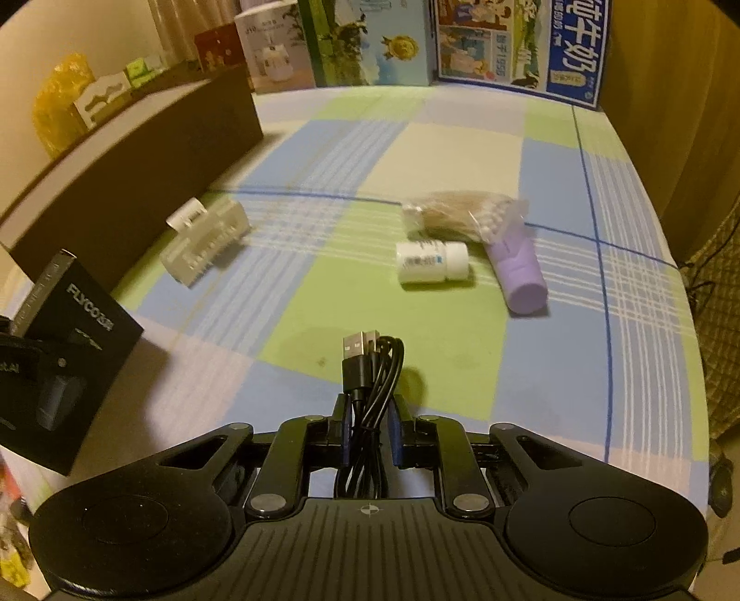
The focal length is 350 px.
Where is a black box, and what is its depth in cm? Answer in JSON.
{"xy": [98, 332], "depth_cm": 18.3}
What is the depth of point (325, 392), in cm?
19.8
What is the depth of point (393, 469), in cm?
15.2
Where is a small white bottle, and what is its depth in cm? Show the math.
Location: (425, 259)
Edges: (396, 262), (468, 260)
Size in the image = √((468 - 396)² + (262 - 260)²) = 72 px
Physical size ≈ 4.8 cm
Depth = focal length × physical size / size in the image = 350 × 4.8 / 72 = 23.3 cm
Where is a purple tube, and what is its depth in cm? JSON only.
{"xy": [512, 257], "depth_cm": 20.9}
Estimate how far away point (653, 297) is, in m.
0.20
